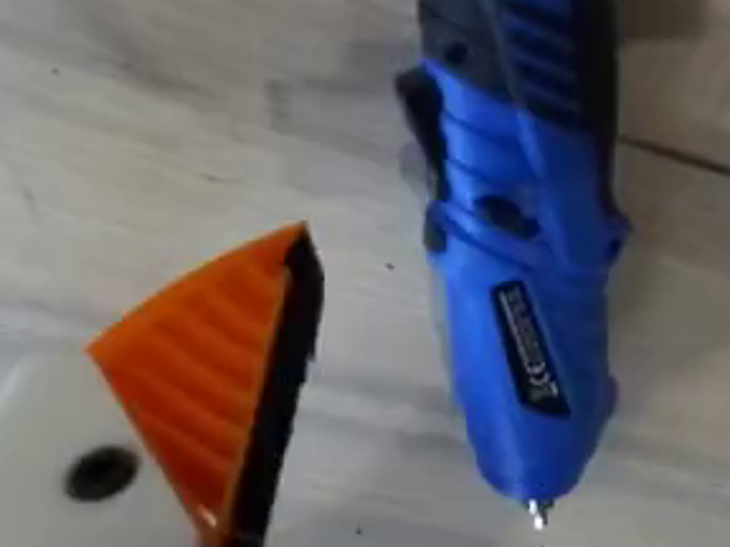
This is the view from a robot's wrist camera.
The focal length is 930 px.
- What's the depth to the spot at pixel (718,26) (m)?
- 0.249 m
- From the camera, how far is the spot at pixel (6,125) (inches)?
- 10.9 in
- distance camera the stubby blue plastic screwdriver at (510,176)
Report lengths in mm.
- 236 mm
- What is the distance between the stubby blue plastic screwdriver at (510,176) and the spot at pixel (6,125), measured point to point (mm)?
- 143 mm
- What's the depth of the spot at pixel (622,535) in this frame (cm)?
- 35.4 cm
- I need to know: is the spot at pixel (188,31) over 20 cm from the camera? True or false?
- true
